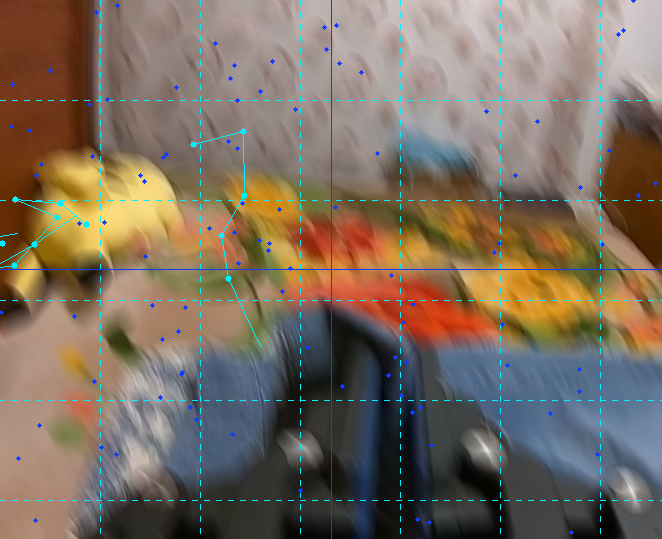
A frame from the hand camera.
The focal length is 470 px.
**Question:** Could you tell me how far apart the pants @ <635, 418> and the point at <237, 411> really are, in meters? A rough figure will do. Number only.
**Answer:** 0.29

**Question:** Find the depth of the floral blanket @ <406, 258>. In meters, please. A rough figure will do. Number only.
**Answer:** 1.04

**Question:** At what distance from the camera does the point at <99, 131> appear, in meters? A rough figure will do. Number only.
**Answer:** 1.86

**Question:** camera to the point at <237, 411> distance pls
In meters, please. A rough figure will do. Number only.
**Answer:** 0.30

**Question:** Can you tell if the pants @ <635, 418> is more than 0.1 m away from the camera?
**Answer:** yes

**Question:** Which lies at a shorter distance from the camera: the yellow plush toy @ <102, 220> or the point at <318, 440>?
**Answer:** point at <318, 440>

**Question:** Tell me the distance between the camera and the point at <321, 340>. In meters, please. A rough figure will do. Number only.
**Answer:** 0.12

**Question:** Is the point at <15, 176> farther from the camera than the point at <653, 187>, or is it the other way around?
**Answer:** point at <653, 187>

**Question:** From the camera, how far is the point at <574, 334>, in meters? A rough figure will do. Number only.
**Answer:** 0.83

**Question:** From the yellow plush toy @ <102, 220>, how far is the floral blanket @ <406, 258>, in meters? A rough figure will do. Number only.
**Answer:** 0.64

